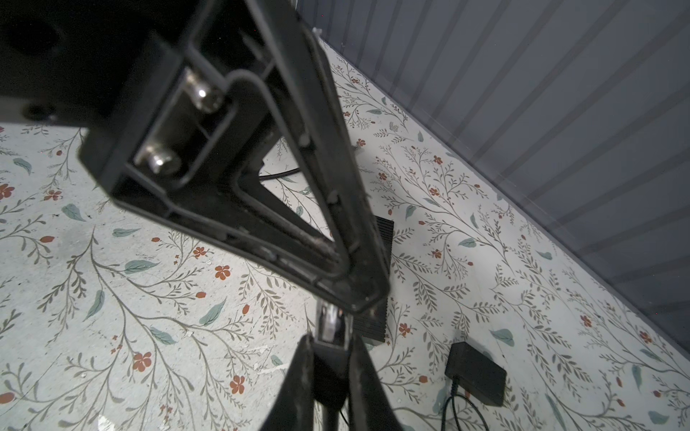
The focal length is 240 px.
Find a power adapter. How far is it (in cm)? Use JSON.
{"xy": [473, 370], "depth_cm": 24.9}
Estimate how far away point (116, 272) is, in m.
0.252
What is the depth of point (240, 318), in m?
0.254
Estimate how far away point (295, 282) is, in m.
0.075
